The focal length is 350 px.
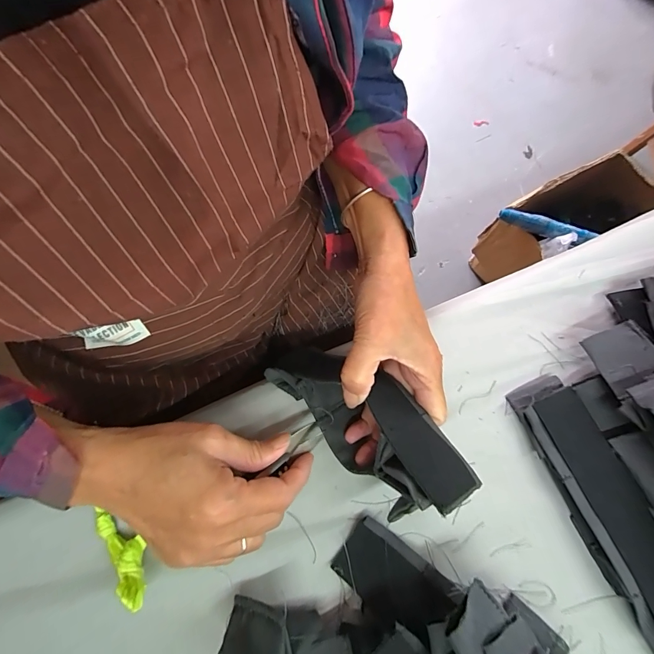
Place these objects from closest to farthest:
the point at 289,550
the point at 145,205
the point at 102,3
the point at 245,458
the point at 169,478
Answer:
1. the point at 102,3
2. the point at 145,205
3. the point at 169,478
4. the point at 245,458
5. the point at 289,550

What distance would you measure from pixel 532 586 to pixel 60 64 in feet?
1.28

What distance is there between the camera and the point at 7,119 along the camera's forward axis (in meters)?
0.12

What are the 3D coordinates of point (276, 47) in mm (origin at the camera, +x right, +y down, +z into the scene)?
(-21, -115, 146)

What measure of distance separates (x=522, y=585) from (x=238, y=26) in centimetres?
37.2

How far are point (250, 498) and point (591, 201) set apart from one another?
4.547 feet

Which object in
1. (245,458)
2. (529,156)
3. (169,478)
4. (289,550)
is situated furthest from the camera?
(529,156)

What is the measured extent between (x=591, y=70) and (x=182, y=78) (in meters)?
1.92

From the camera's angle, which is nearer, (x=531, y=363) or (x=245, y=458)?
(x=245, y=458)

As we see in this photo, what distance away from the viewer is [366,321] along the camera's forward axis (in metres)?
0.23

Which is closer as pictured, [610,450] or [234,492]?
[234,492]

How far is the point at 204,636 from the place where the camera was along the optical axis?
24.4cm

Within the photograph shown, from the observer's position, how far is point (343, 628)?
243 millimetres

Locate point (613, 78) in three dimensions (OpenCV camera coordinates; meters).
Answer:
(1.115, -0.968, 1.379)

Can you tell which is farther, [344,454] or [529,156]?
[529,156]

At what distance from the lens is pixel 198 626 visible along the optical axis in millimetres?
247

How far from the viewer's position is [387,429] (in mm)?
225

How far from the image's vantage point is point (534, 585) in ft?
0.84

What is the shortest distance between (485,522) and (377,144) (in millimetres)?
293

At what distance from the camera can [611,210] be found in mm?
1078

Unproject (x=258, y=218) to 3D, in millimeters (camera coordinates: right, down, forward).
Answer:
(-40, -64, 208)

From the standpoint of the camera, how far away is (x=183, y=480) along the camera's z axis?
19.8cm

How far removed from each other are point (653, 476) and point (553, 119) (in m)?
1.55
